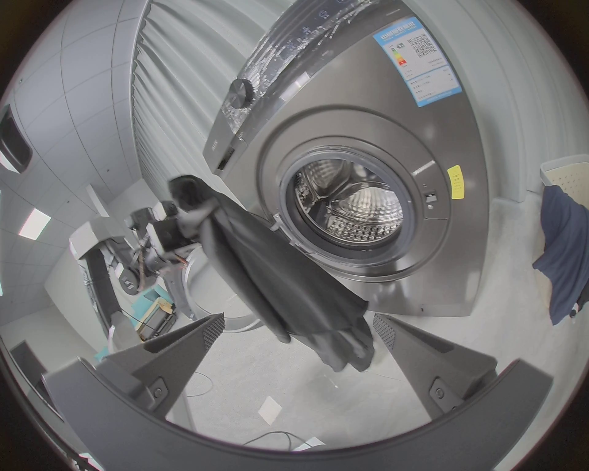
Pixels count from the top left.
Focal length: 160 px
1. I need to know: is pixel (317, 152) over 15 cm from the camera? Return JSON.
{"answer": true}
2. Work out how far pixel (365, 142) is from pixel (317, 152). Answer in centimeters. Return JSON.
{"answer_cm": 8.5}
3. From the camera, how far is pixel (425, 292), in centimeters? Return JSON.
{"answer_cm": 33.8}
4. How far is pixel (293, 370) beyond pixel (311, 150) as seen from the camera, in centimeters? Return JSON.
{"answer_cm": 30.6}
